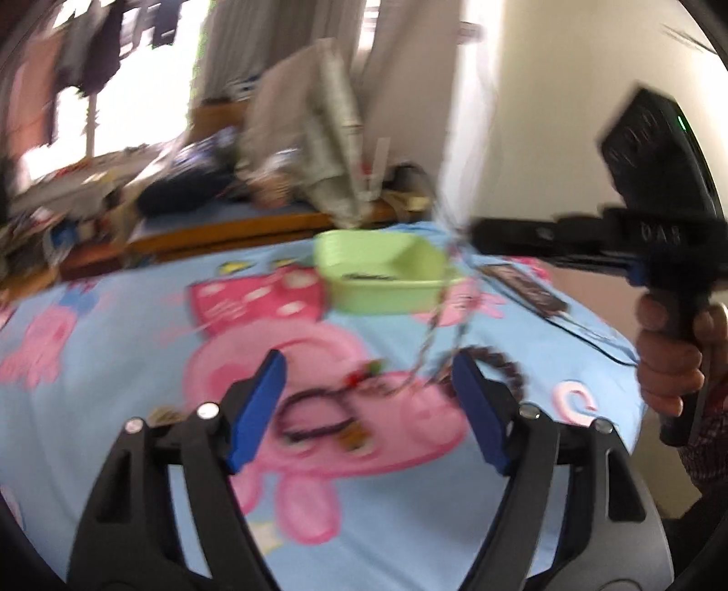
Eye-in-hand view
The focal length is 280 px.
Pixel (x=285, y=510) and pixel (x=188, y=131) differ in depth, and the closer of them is pixel (x=285, y=510).
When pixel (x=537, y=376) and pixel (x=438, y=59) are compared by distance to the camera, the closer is pixel (x=537, y=376).
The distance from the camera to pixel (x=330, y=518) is 0.13 metres.
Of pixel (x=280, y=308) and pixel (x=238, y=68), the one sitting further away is pixel (x=238, y=68).
